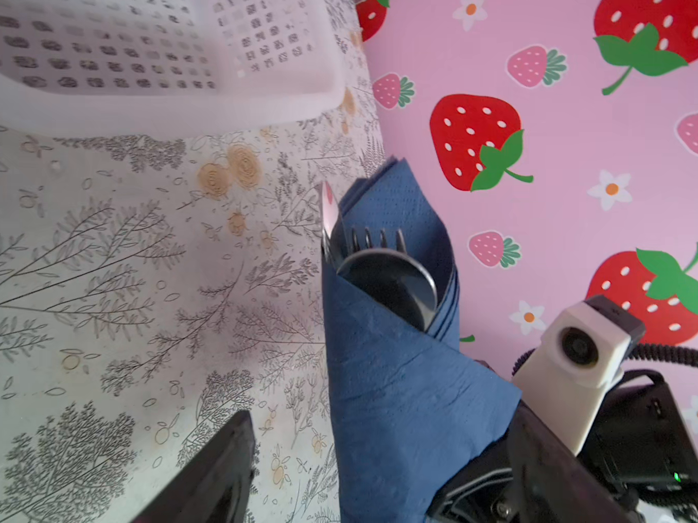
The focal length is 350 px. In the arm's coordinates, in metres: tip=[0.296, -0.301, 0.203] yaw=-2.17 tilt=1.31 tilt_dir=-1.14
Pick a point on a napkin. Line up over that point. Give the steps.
Napkin: pixel (385, 387)
Spot straight below the gripper: (32, 436)
Offset right in the picture ≈ 0.025 m
Offset up in the picture ≈ 0.012 m
Picture right, in the arm's axes = (cos(yaw), sin(yaw)) = (cos(-2.17), sin(-2.17)) = (-0.564, -0.826)
Picture up, in the arm's axes = (-sin(yaw), cos(yaw)) = (0.826, -0.564)
Move = offset right × picture right + offset up × picture up = 0.025 × (-0.564, -0.826) + 0.012 × (0.826, -0.564) = (-0.004, -0.027) m
Goal = tip + move = (0.296, -0.301) + (-0.004, -0.027) = (0.292, -0.328) m
Distance to move = √((-0.004)² + (-0.027)²) = 0.027 m
Already lined up (within 0.02 m)? 0.027 ≥ 0.02, so no
